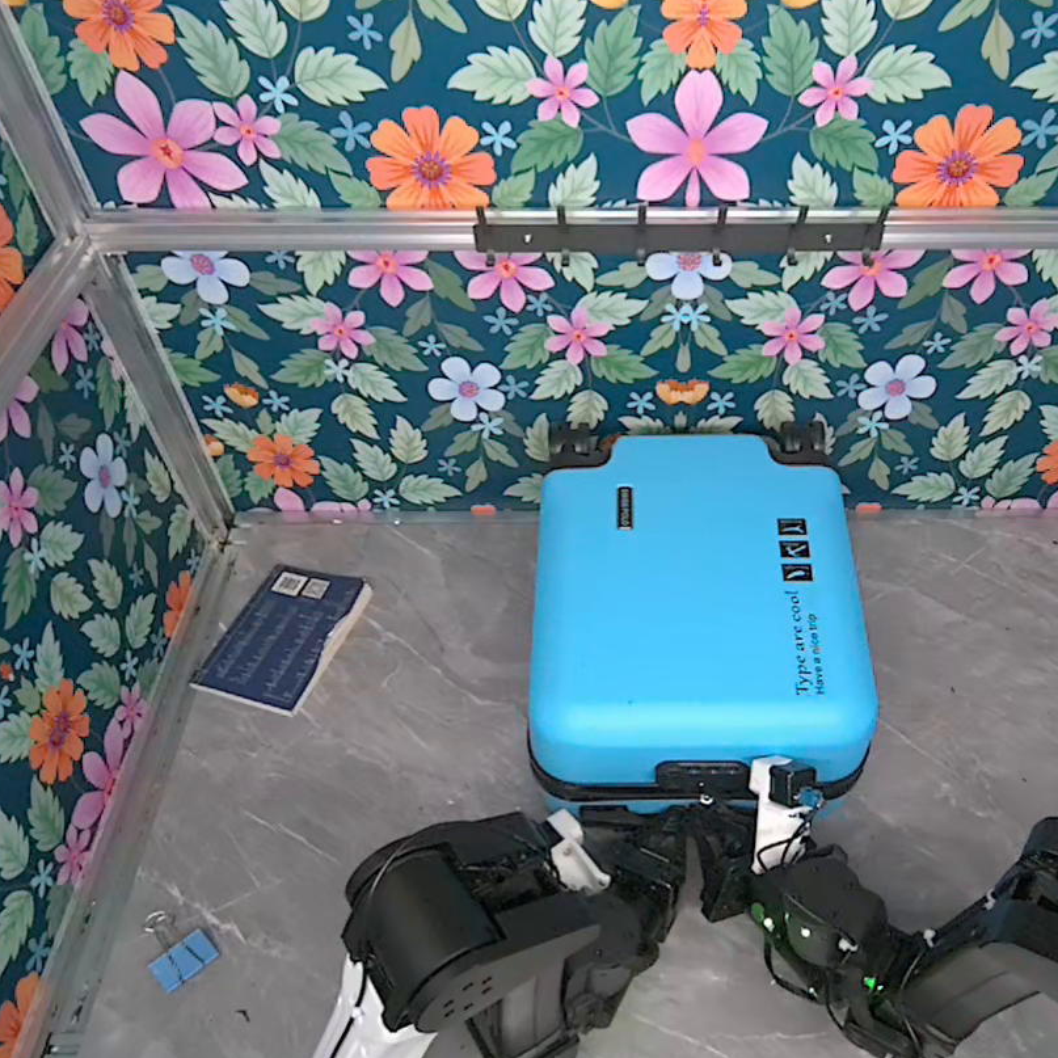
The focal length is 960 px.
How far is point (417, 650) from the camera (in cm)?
109.2
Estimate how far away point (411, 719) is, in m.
1.038
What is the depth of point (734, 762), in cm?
82.0
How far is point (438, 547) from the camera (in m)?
1.197
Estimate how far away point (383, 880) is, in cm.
53.5
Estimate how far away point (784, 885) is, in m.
0.701
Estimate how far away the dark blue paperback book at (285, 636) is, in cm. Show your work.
Actual size ≈ 18.6 cm
Endpoints: (239, 703), (331, 570)
Apparent size = √((331 - 239)² + (703 - 570)²) = 162 px
Distance from the camera = focal length · actual size / apparent size = 960 · 18.6 / 162 = 110.2 cm
